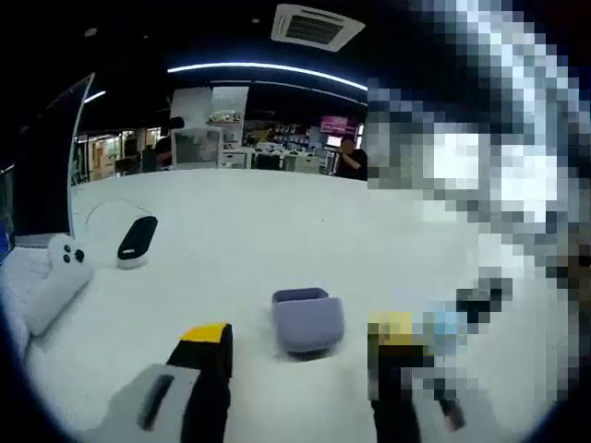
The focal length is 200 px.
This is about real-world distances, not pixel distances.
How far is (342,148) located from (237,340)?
287.9 centimetres

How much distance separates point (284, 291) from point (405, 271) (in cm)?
17.4

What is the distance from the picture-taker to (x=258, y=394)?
8.6 centimetres

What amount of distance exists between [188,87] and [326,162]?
387.9 centimetres

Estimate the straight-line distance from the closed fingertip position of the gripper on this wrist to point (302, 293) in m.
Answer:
0.031

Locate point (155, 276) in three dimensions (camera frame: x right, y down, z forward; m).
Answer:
(-0.151, 0.044, 0.159)

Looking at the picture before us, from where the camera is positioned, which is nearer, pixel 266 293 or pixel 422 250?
pixel 266 293

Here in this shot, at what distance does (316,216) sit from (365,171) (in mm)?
2345

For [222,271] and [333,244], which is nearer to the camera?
[222,271]

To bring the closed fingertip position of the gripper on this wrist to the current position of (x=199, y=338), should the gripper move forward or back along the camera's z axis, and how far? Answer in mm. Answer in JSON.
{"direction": "back", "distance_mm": 42}

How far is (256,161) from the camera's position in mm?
3172

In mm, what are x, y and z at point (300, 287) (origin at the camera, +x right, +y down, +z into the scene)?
(1, 52, 186)

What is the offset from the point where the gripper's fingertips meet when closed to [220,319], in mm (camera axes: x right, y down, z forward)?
(-61, 18, 11)

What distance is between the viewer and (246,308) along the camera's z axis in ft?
0.497

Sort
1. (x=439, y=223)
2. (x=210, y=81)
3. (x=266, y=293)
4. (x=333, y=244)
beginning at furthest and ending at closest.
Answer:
(x=210, y=81) → (x=439, y=223) → (x=333, y=244) → (x=266, y=293)

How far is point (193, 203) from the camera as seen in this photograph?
36.3 cm

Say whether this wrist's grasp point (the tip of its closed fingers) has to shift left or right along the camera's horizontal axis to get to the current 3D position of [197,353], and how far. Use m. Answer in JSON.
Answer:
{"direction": "left", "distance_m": 0.045}

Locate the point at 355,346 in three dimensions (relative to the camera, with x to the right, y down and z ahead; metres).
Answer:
(0.043, 0.087, 0.128)

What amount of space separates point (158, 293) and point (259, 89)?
16.962 ft

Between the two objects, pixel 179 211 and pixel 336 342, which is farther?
pixel 179 211

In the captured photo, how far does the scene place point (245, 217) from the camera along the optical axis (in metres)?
0.328

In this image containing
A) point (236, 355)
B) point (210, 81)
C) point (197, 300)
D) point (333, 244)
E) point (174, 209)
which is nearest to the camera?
point (236, 355)

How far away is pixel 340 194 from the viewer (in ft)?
1.953

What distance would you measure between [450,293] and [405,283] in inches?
2.88

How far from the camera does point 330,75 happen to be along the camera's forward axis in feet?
9.237

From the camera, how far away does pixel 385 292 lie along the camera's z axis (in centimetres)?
19.1

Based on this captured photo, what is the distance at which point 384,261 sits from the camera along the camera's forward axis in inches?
9.83
